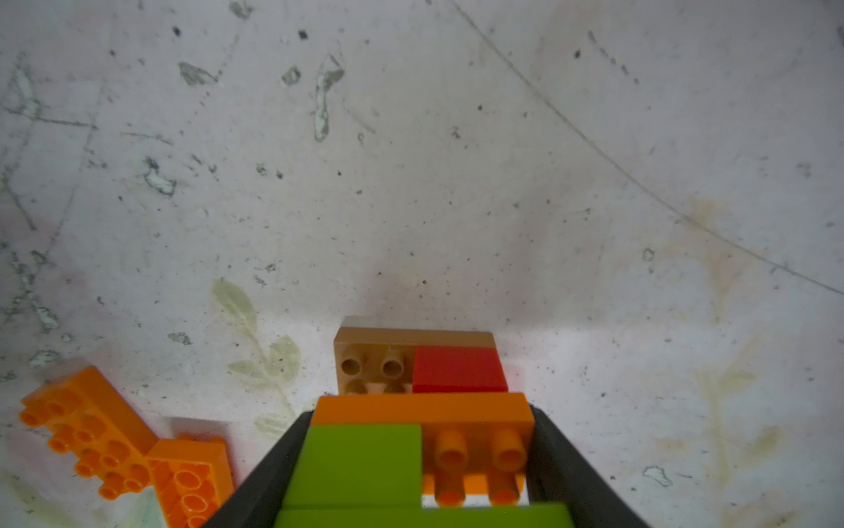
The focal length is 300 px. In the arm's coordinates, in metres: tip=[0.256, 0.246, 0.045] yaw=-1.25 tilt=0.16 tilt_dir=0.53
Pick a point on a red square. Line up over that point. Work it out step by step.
Red square: pixel (449, 369)
Where the gripper would land: (419, 427)
Gap right in the picture ≈ 0.010 m
Gap up in the picture ≈ 0.010 m
Picture right, in the arm's axes = (cos(yaw), sin(yaw)) = (cos(-1.25), sin(-1.25)) = (0.315, -0.949)
Picture up, in the arm's axes = (-sin(yaw), cos(yaw)) = (0.949, 0.315)
Move = gap right × picture right + gap up × picture up = 0.010 × (0.315, -0.949) + 0.010 × (0.949, 0.315) = (0.013, -0.006) m
Target = tip + move = (0.256, 0.246) + (0.013, -0.006) = (0.269, 0.240) m
Length of the move = √(0.013² + (-0.006)²) = 0.014 m
Lined up before the move (within 0.02 m)? 0.014 < 0.02, so yes
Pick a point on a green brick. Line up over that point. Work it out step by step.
Green brick: pixel (358, 466)
Where the gripper would land: (419, 427)
Gap right in the picture ≈ -0.015 m
Gap up in the picture ≈ 0.009 m (measured in the arm's xy plane; from this camera angle, the point appears below the landing spot)
Picture right, in the arm's axes = (cos(yaw), sin(yaw)) = (cos(-1.25), sin(-1.25)) = (0.315, -0.949)
Picture up, in the arm's axes = (-sin(yaw), cos(yaw)) = (0.949, 0.315)
Move = gap right × picture right + gap up × picture up = -0.015 × (0.315, -0.949) + 0.009 × (0.949, 0.315) = (0.004, 0.017) m
Target = tip + move = (0.256, 0.246) + (0.004, 0.017) = (0.260, 0.263) m
Length of the move = √(0.004² + 0.017²) = 0.017 m
Lined up before the move (within 0.02 m)? 0.017 < 0.02, so yes
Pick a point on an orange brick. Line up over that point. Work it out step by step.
Orange brick: pixel (189, 464)
Where the gripper would land: (419, 427)
Gap right in the picture ≈ -0.110 m
Gap up in the picture ≈ -0.054 m
Picture right, in the arm's axes = (cos(yaw), sin(yaw)) = (cos(-1.25), sin(-1.25)) = (0.315, -0.949)
Picture up, in the arm's axes = (-sin(yaw), cos(yaw)) = (0.949, 0.315)
Move = gap right × picture right + gap up × picture up = -0.110 × (0.315, -0.949) + (-0.054) × (0.949, 0.315) = (-0.086, 0.087) m
Target = tip + move = (0.256, 0.246) + (-0.086, 0.087) = (0.170, 0.333) m
Length of the move = √((-0.086)² + 0.087²) = 0.122 m
Lined up before the move (within 0.02 m)? 0.122 ≥ 0.02, so no
